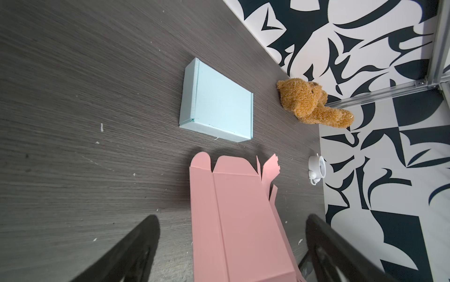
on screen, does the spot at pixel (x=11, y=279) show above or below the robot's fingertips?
Below.
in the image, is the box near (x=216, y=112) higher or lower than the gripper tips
Higher.
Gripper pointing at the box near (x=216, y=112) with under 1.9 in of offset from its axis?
Yes.
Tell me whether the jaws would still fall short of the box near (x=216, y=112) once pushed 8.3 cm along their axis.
Yes.
